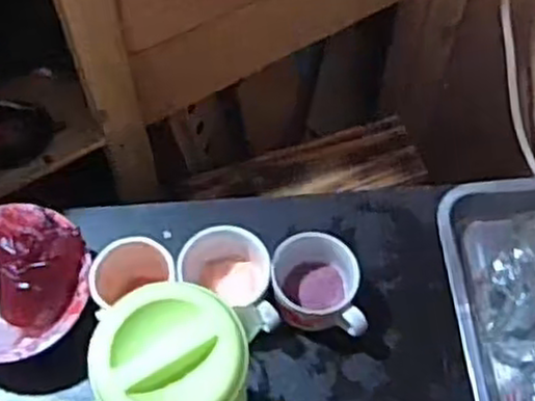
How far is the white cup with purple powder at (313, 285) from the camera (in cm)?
73.5
